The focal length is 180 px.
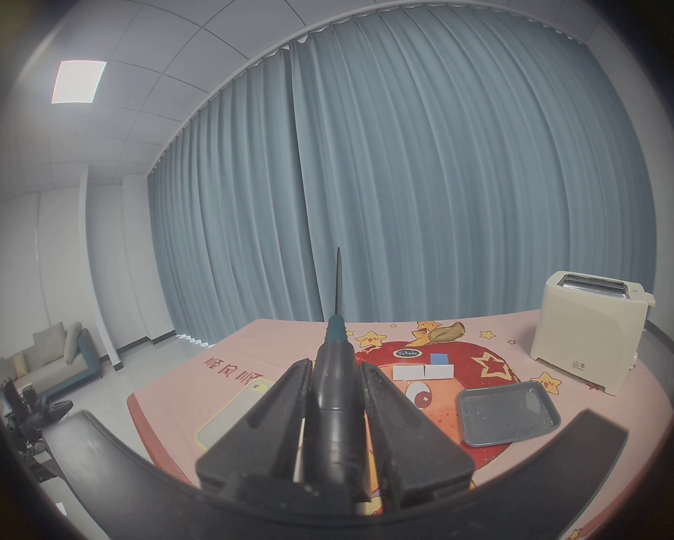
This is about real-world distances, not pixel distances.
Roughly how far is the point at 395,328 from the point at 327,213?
817mm

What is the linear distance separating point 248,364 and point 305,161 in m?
1.105

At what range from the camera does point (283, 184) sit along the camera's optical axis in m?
1.127

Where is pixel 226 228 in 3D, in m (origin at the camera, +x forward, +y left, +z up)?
(1.425, 0.955, 0.357)

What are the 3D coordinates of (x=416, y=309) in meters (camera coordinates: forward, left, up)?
(1.014, -0.474, -0.238)

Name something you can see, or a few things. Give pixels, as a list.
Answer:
- toaster (589,331)

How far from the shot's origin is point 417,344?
1.367 feet

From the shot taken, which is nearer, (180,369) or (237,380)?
(237,380)

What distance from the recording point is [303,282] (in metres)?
1.212

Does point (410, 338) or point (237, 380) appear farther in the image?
point (410, 338)

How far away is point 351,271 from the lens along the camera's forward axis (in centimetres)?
108.7

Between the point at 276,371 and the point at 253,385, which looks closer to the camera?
the point at 253,385

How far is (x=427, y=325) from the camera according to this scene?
49.5cm

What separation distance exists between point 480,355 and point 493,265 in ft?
2.450

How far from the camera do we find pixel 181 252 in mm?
1798

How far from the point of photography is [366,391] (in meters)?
0.066

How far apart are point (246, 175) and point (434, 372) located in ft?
5.184

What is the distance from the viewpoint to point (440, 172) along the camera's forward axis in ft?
2.665
